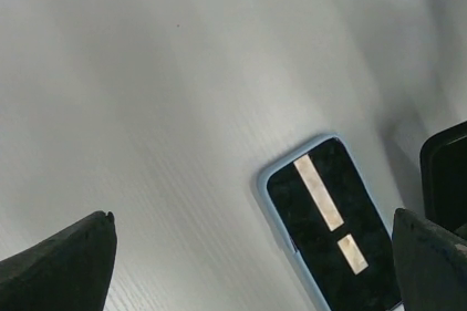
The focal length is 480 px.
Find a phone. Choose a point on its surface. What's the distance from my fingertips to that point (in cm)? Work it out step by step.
Where the fingertips would meet: at (251, 219), depth ≈ 14.9 cm
Phone: at (320, 205), depth ≈ 35.0 cm
Ahead = object depth - fingertip depth = 35.0 - 14.9 = 20.1 cm
Right of the fingertips ≈ 4.8 cm
Down from the fingertips ≈ 1.5 cm
Straight-line distance = sqrt(ahead^2 + right^2 + down^2) = sqrt(20.1^2 + 4.8^2 + 1.5^2) = 20.7 cm
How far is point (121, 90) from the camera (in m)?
0.313
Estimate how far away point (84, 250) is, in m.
0.120
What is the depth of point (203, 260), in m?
0.335
